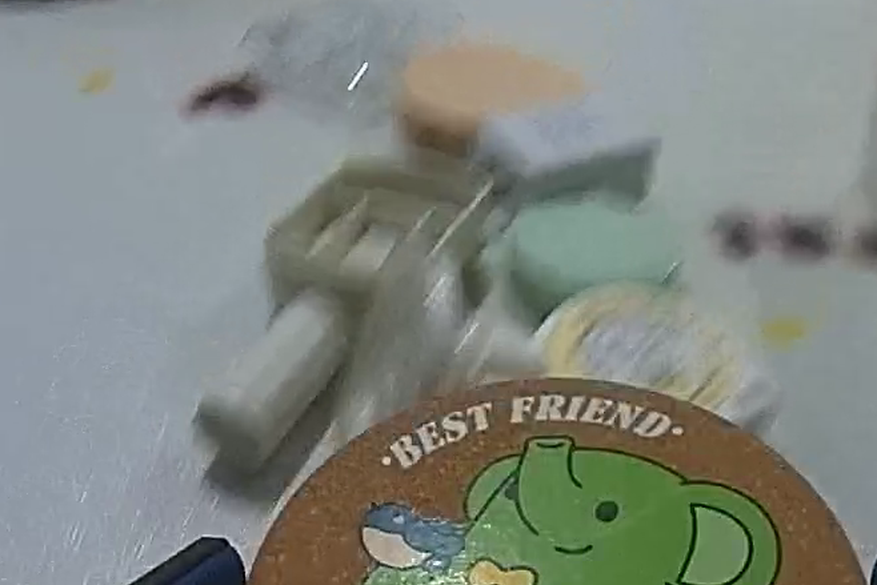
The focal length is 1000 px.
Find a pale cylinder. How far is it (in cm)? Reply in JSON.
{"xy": [276, 379], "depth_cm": 21.9}
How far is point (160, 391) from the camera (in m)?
0.239
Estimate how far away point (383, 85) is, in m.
0.372
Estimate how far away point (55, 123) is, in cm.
33.9
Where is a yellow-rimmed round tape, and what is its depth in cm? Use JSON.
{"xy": [647, 347], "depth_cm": 24.2}
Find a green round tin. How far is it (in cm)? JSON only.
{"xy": [593, 245], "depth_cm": 27.7}
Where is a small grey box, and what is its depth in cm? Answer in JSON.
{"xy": [568, 144], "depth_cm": 30.1}
